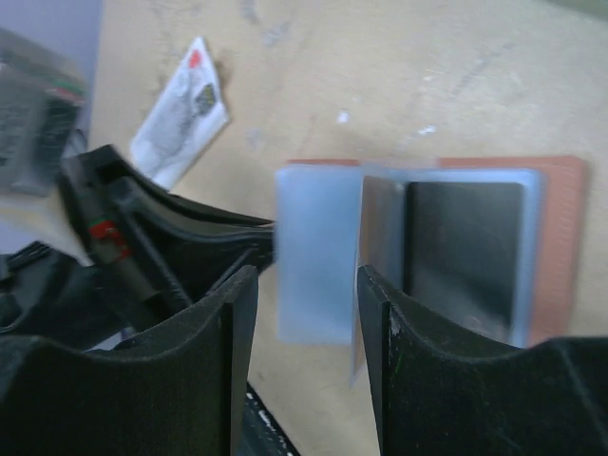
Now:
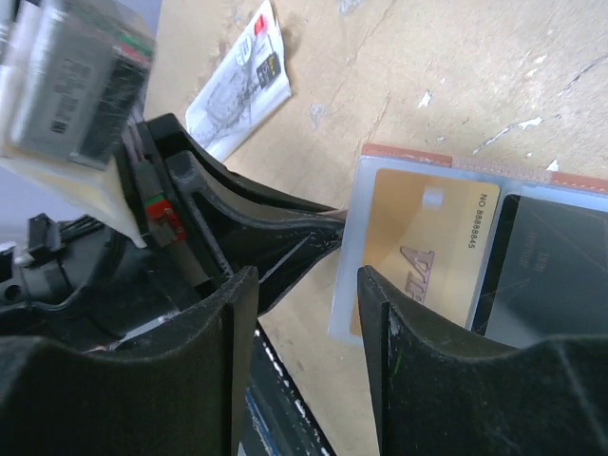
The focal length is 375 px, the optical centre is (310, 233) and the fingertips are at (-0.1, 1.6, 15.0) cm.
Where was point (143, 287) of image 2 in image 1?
[94, 304]
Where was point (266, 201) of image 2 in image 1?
[205, 218]
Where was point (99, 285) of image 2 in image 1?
[48, 304]
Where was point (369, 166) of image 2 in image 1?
[286, 176]
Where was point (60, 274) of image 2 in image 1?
[8, 300]
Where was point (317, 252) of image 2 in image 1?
[262, 262]
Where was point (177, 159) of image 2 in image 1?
[117, 184]
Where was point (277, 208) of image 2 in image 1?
[217, 224]
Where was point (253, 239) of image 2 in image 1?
[197, 253]
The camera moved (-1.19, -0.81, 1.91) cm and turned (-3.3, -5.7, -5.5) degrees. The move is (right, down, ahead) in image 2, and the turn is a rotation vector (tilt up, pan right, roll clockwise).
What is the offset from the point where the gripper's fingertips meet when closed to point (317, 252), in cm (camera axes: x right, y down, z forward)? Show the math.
Same point in image 1: (262, 262)
Lens distortion: small
With the camera's turn undone = (262, 262) rotated by (3.3, 5.7, 5.5) degrees = (298, 237)
Parallax in x = 298 - 317 = -19 px
Pixels from centre = 298 - 310 = -12 px
Depth = (focal length × move right - pixels from centre × move ahead) / parallax = (375 × (-1.19) - (-12) × 1.91) / (-19) = (-446.25 - (-22.92)) / (-19) = -423.33 / (-19) = 22.3 cm
Right of the camera = (x - centre x) × depth / focal length = (317 - 310) × 22.3 / 375 = 0.4 cm
Down from the camera = (y - centre y) × depth / focal length = (252 - 233) × 22.3 / 375 = 1.1 cm
Offset = (right, down, depth) - fingertips = (0.4, 1.1, 22.3) - (-0.1, 1.6, 15.0) = (0.5, -0.5, 7.3) cm
Between the fingers? no
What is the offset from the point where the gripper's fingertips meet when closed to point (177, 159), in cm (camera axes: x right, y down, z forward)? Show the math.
Same point in image 1: (117, 184)
Lens distortion: small, but the point shifts too little to triangulate reliably
Depth ≈ 14.0 cm
Right of the camera = (x - centre x) × depth / focal length = (177 - 310) × 14.0 / 375 = -5.0 cm
Down from the camera = (y - centre y) × depth / focal length = (159 - 233) × 14.0 / 375 = -2.8 cm
Offset = (right, down, depth) - fingertips = (-5.0, -2.8, 14.0) - (-0.1, 1.6, 15.0) = (-4.9, -4.4, -1.0) cm
Between the fingers? no
